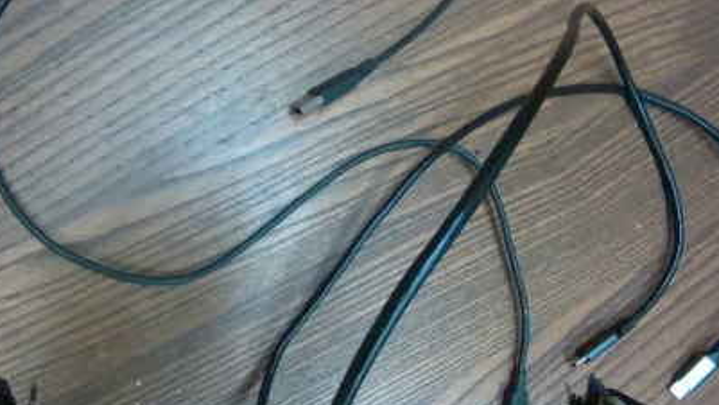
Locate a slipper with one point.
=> no slipper in view
I need to know if point (x=574, y=386) is closer than 20cm to the camera.
=> no
Work out how far point (x=235, y=355) is from the camera's viewpoint. Roughly is fine.
=> 28cm
Give the pixel coordinates of a plug.
=> (x=696, y=371)
